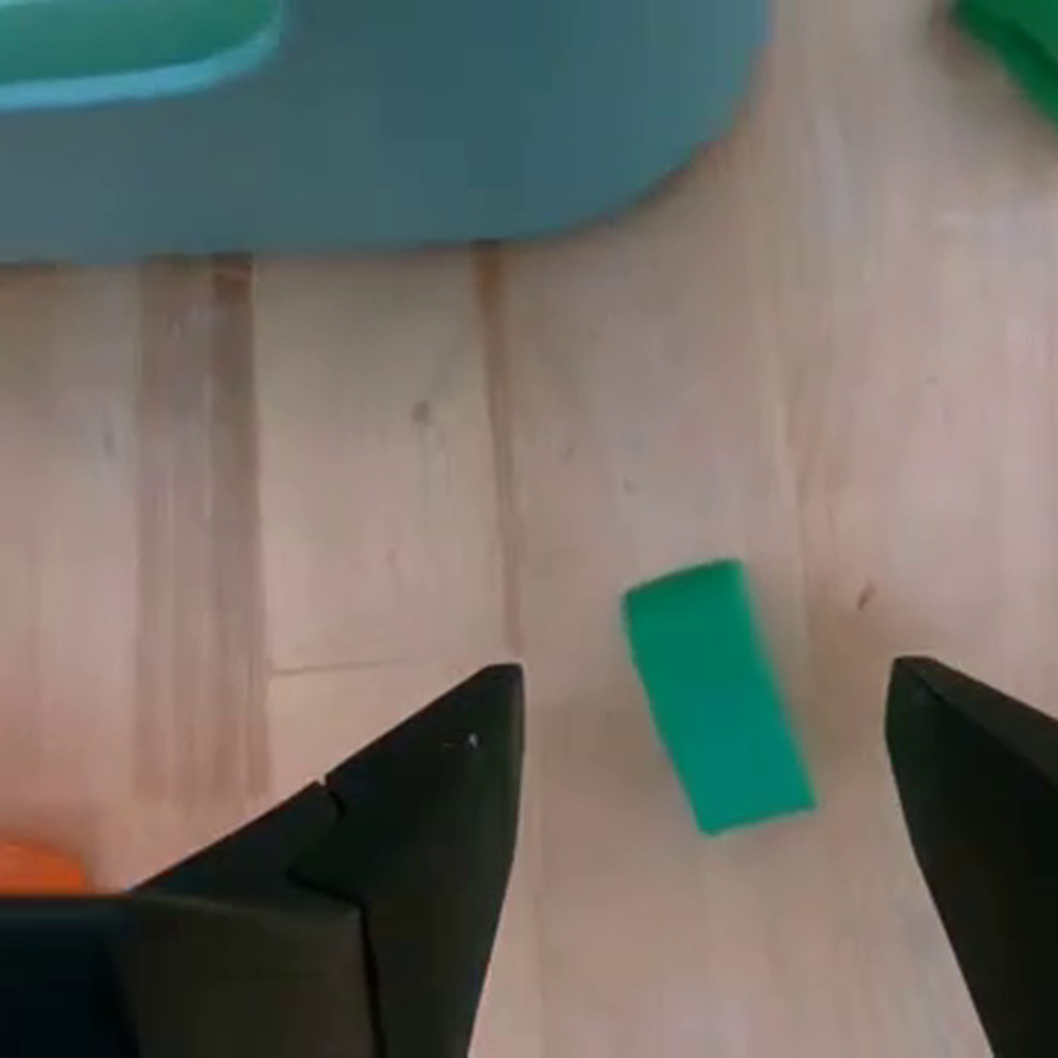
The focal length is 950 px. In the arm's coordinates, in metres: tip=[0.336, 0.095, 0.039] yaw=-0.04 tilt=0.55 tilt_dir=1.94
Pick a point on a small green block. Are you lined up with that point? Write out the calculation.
Small green block: pixel (718, 700)
Where the gripper would land: (727, 691)
Offset right in the image ≈ -0.001 m
Offset up in the image ≈ -0.001 m
Image right, in the arm's axes = (cos(yaw), sin(yaw)) = (cos(-0.04), sin(-0.04)) = (0.999, -0.040)
Image up, in the arm's axes = (-sin(yaw), cos(yaw)) = (0.040, 0.999)
Move = offset right × image right + offset up × image up = -0.001 × (0.999, -0.040) + (-0.001) × (0.040, 0.999) = (-0.001, -0.001) m
Target = tip + move = (0.336, 0.095) + (-0.001, -0.001) = (0.335, 0.094) m
Length of the move = √((-0.001)² + (-0.001)²) = 0.001 m
Lined up (within 0.02 m)? 0.001 < 0.02, so yes
